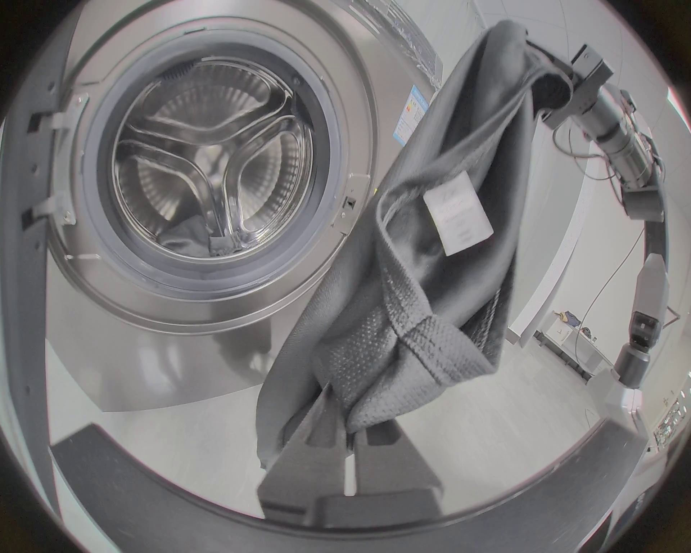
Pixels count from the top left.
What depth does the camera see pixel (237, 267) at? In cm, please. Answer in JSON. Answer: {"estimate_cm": 28.1}
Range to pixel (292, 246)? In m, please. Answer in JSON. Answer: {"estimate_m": 0.277}
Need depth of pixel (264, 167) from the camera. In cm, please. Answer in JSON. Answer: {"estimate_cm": 43.4}
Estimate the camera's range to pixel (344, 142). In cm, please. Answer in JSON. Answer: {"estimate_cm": 23.1}
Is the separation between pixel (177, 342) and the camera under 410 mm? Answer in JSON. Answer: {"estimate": true}
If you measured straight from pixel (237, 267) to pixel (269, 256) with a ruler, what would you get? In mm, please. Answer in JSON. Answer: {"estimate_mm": 58}
